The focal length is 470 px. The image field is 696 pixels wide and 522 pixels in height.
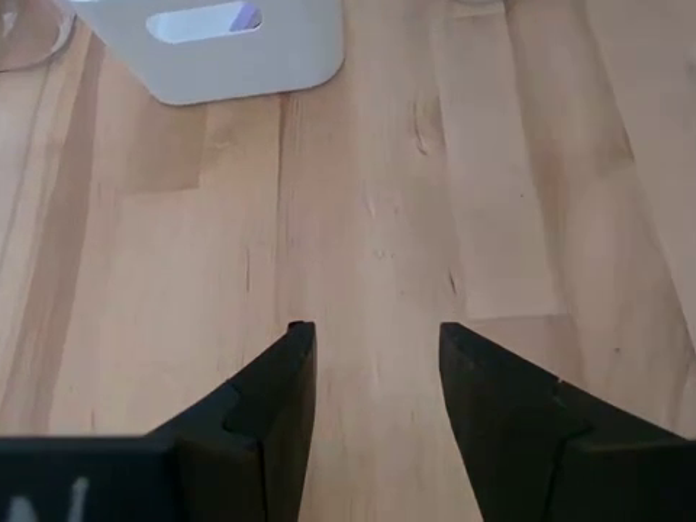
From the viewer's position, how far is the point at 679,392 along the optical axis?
0.196 m

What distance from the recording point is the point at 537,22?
0.281 m

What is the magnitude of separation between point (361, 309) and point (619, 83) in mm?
189

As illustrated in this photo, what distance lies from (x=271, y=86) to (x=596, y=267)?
20.0cm

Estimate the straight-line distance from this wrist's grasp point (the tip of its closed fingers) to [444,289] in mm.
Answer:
121

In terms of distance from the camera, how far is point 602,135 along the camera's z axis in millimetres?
246

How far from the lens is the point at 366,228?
0.242m

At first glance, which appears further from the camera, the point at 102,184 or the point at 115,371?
the point at 102,184

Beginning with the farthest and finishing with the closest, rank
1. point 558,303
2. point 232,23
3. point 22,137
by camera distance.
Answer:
point 22,137, point 232,23, point 558,303

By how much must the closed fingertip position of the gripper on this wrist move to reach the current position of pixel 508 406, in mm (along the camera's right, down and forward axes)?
(17, 3, -36)

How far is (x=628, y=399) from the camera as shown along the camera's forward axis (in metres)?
0.197

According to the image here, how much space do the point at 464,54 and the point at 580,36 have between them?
2.61 inches

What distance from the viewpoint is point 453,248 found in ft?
0.761

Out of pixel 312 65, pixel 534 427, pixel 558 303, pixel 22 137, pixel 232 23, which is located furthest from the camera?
pixel 22 137

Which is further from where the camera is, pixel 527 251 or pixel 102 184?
pixel 102 184

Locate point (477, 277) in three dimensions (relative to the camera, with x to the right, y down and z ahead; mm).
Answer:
(62, 8, 225)

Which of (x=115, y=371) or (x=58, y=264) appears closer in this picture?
(x=115, y=371)

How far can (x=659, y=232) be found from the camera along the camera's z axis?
22.3 cm

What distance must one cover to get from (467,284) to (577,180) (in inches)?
3.15

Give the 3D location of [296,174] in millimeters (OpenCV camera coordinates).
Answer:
(-29, -48, 259)

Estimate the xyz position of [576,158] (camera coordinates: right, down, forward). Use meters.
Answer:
(0.117, -0.053, 0.243)

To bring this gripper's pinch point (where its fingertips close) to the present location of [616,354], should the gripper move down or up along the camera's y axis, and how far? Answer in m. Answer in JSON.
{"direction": "down", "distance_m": 0.021}

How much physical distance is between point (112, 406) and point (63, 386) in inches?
1.19

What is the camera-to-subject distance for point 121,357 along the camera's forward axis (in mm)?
231

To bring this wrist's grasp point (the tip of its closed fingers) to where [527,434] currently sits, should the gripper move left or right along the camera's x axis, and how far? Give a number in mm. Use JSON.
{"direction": "right", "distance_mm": 18}

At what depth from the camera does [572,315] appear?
0.213m

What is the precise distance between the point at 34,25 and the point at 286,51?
0.224 m
